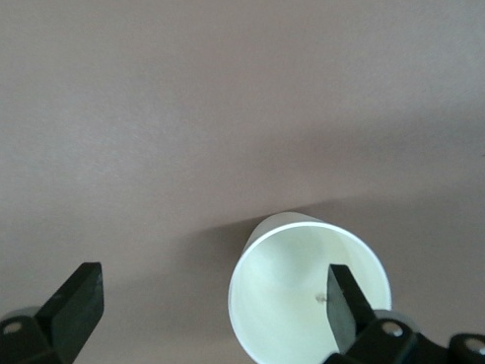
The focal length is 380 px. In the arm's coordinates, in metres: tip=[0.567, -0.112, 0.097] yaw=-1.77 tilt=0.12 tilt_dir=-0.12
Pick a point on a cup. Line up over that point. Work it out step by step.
Cup: at (278, 288)
Spot straight below the gripper: (226, 234)
Gap right in the image ≈ 0.035 m
Gap up in the image ≈ -0.036 m
Image right, in the arm's axes = (cos(yaw), sin(yaw)) = (cos(-1.77), sin(-1.77)) = (-0.198, -0.980)
Image up, in the arm's axes = (-sin(yaw), cos(yaw)) = (0.980, -0.198)
Move = gap right × image right + gap up × image up = 0.035 × (-0.198, -0.980) + (-0.036) × (0.980, -0.198) = (-0.042, -0.027) m
New position = tip + move = (0.567, -0.112) + (-0.042, -0.027) = (0.525, -0.139) m
Distance to move = √((-0.042)² + (-0.027)²) = 0.050 m
Lined up before the move (within 0.02 m)? 0.050 ≥ 0.02, so no
